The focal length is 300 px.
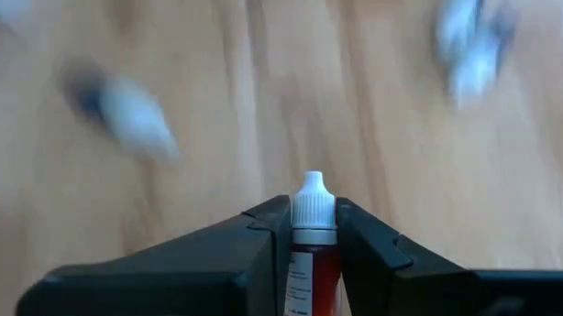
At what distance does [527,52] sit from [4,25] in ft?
0.91

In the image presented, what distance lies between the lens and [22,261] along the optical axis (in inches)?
4.74

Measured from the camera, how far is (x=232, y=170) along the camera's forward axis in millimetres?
132

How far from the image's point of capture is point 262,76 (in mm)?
148

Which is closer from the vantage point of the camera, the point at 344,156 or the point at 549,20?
the point at 344,156

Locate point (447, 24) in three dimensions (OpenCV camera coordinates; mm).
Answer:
(84, -68, 149)

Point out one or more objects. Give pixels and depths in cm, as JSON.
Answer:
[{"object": "small red-bodied food coloring bottle", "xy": [311, 258], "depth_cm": 8.8}]

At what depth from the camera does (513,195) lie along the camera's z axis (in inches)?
5.02

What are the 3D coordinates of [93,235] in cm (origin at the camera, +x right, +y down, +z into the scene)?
(-7.7, 3.2, 12.3)

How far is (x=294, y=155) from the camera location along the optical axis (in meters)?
0.13

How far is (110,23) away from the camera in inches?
6.30

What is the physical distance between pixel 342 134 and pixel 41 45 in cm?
16.0

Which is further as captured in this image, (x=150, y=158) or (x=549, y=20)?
(x=549, y=20)

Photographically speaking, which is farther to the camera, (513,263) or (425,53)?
(425,53)

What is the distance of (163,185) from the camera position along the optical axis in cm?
13.0

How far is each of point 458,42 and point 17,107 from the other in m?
0.21

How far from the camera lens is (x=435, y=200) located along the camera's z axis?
12.7 cm

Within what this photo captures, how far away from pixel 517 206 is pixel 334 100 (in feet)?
0.30
